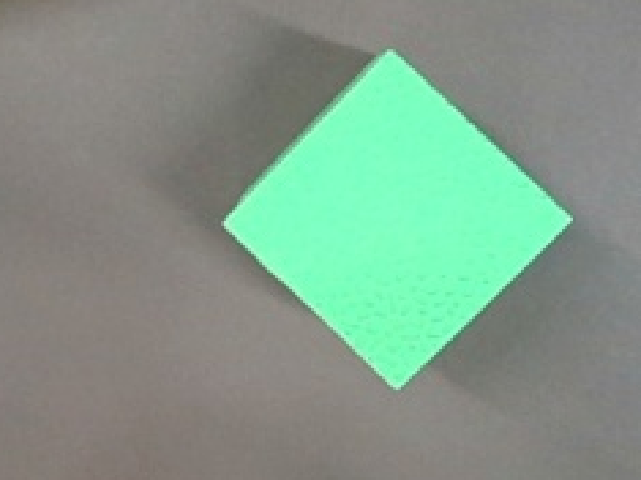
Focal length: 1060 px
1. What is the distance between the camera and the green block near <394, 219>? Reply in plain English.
From where the picture was taken, the green block near <394, 219> is about 25.7 cm away.
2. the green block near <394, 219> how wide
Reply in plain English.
The width across the green block near <394, 219> works out to 6.0 cm.
